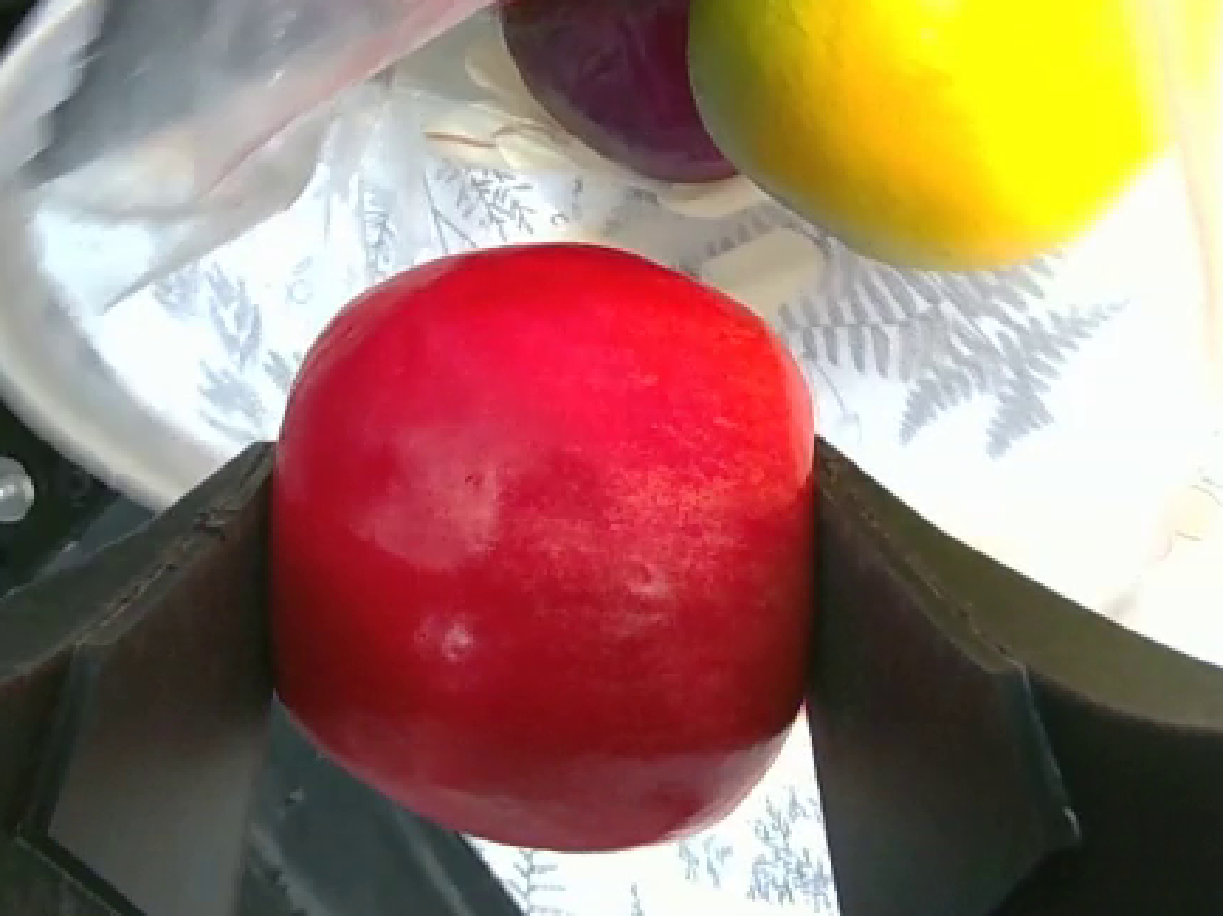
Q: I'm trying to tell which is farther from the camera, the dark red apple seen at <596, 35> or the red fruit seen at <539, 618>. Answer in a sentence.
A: Of the pair the dark red apple seen at <596, 35> and the red fruit seen at <539, 618>, the one farther out is the dark red apple.
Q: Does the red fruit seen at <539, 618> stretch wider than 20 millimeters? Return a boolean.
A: True
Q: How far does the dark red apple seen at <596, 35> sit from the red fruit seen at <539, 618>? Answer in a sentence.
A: The distance separating the red fruit seen at <539, 618> and the dark red apple seen at <596, 35> is roughly 115 millimeters.
